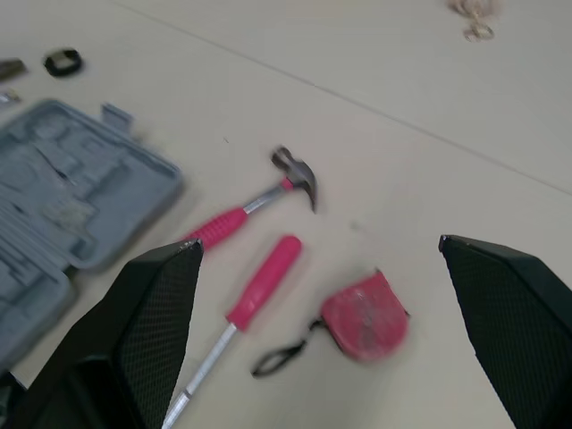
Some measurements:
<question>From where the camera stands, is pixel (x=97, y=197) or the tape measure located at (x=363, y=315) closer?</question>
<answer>The tape measure located at (x=363, y=315)</answer>
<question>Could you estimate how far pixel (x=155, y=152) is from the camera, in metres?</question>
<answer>About 0.344 metres</answer>
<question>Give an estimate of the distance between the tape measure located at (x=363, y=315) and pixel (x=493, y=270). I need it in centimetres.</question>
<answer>About 20.3 centimetres</answer>
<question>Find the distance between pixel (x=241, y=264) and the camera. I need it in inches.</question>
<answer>About 11.9 inches</answer>
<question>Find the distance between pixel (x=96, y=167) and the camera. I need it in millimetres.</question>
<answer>About 344 millimetres</answer>
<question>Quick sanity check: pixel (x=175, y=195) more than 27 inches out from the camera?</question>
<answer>No</answer>
